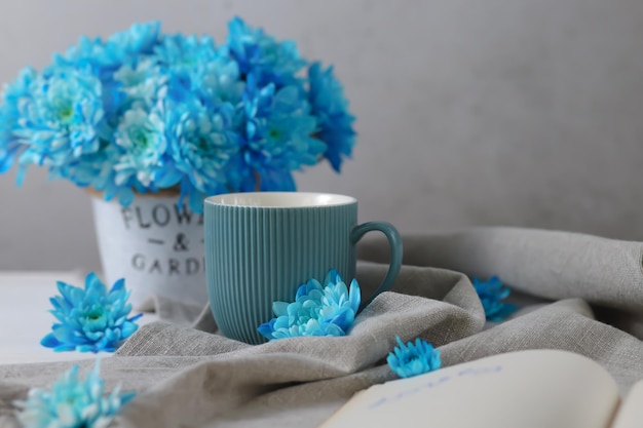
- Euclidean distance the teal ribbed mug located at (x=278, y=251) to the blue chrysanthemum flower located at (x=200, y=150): 10 centimetres
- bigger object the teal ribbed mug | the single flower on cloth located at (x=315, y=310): the teal ribbed mug
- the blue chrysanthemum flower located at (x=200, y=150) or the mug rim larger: the mug rim
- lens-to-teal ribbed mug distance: 65 centimetres
